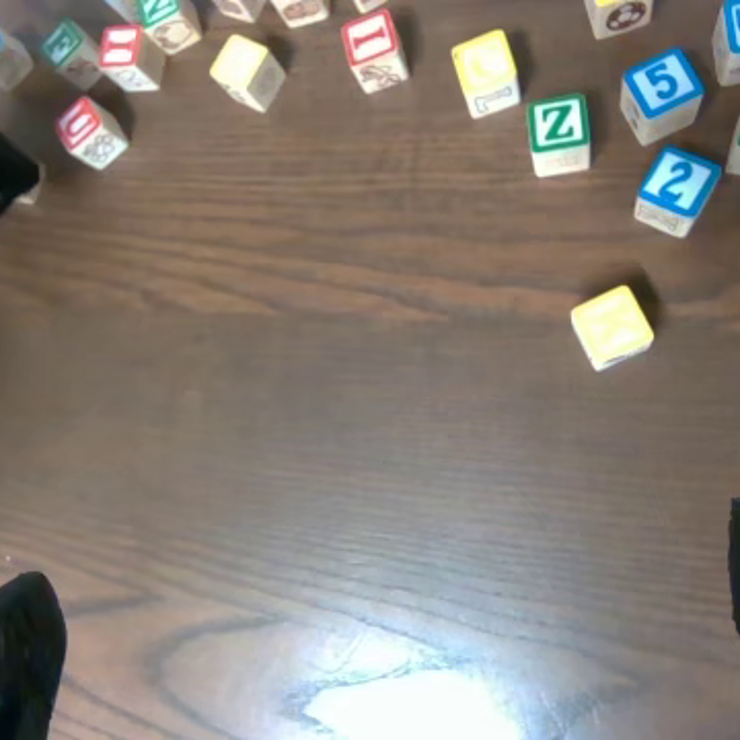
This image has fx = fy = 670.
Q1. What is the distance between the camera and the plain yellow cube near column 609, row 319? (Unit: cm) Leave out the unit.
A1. 32.6

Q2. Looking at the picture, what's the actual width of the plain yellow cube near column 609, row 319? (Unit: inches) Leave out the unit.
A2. 1.2

